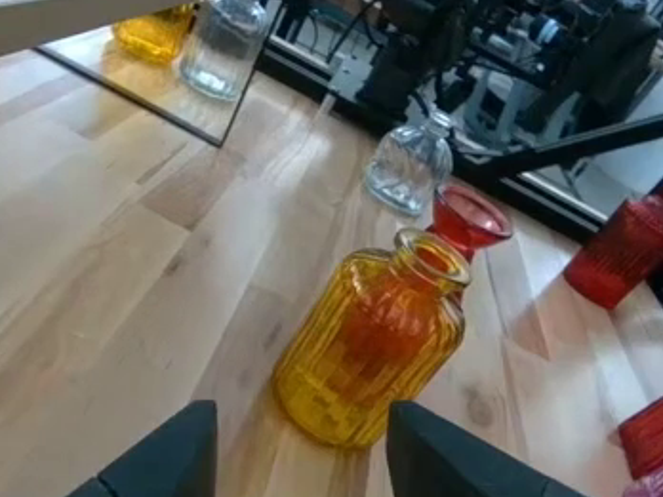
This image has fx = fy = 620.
Find the true width of the amber vase near column 380, row 336. Answer in centimetres.
=> 5.6
From where this photo was taken, how far away is the red vase near column 639, row 238? Answer in centimetres.
=> 53.9
How long is the amber vase near column 380, row 336 at its longest point? Answer in centimetres.
=> 10.1
